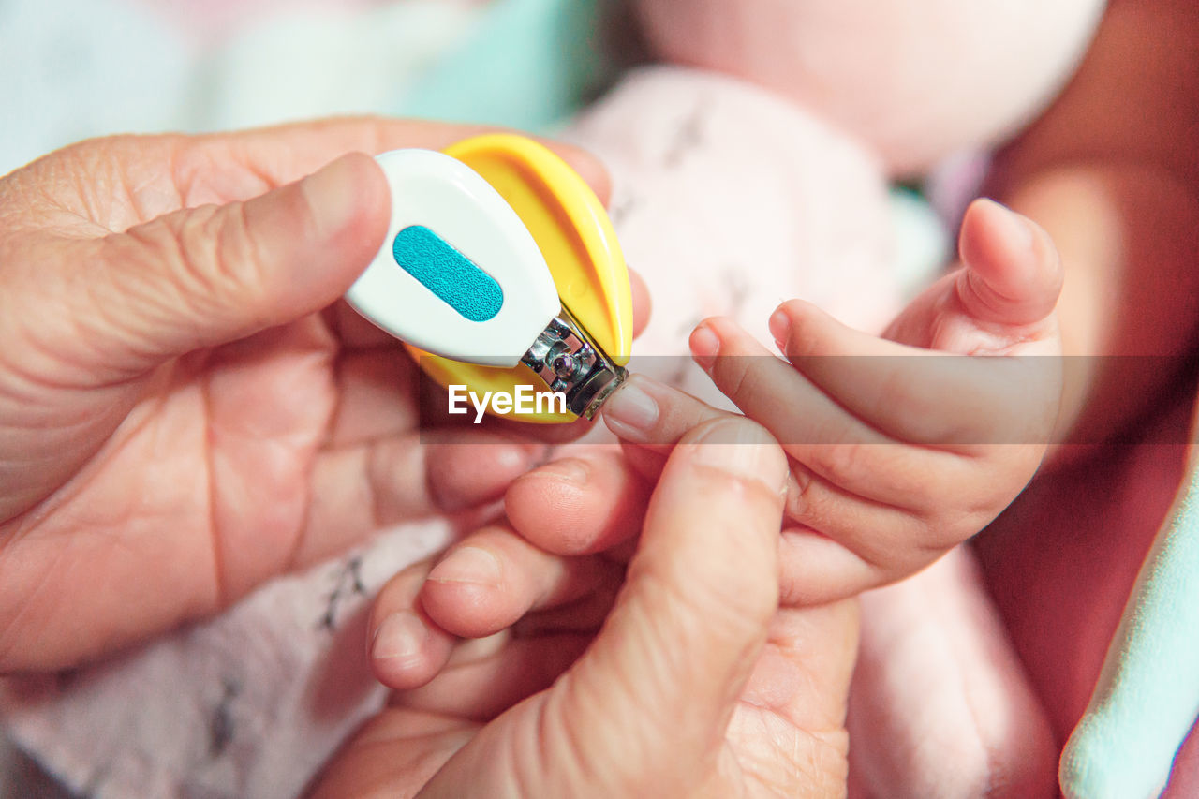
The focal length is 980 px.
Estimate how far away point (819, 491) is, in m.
0.18
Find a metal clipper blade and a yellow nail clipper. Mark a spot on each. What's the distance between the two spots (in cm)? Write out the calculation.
Metal clipper blade: at (573, 364), depth ≈ 17.6 cm
Yellow nail clipper: at (501, 273), depth ≈ 17.1 cm
Difference in the image plane ≈ 2.0 cm
Depth difference = 17.6 - 17.1 = 0.5 cm
Distance = √(difference in the image plane² + depth difference²) = √(2.0² + 0.5²) = 2.1 cm
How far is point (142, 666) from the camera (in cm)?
21.4
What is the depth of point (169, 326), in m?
0.16
